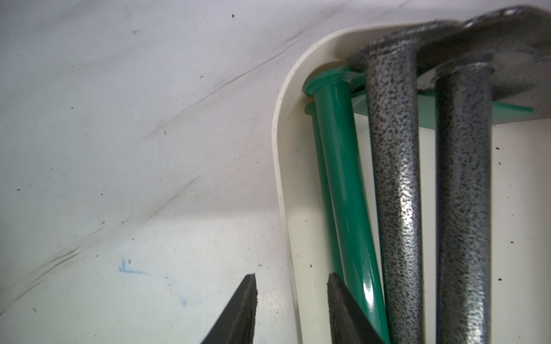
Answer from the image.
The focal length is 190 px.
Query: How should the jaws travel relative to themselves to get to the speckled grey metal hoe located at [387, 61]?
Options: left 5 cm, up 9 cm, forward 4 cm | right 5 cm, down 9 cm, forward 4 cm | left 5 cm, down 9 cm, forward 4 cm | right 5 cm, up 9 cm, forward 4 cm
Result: right 5 cm, up 9 cm, forward 4 cm
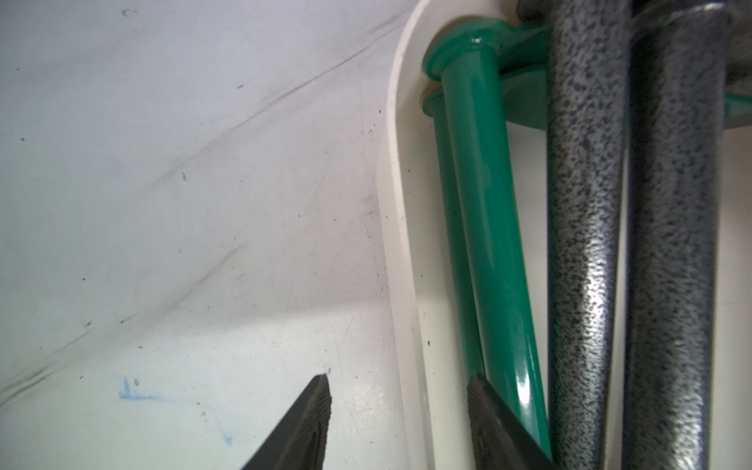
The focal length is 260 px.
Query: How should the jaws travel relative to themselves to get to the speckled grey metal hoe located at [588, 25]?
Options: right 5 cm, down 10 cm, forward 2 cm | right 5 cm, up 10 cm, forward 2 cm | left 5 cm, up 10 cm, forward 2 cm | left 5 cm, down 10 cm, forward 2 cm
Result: right 5 cm, up 10 cm, forward 2 cm
